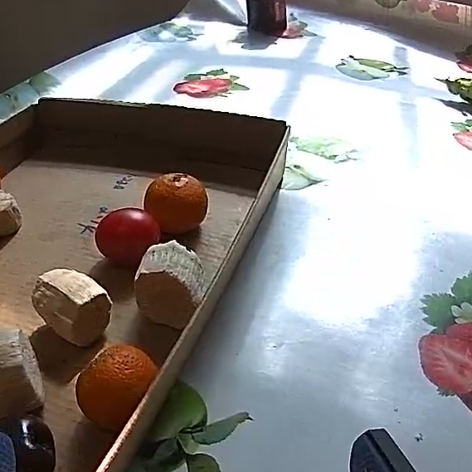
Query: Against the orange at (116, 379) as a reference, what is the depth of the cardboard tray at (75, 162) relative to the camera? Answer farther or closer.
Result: farther
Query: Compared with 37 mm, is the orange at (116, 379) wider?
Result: nope
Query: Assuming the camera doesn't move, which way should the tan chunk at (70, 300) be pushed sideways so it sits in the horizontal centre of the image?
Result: right
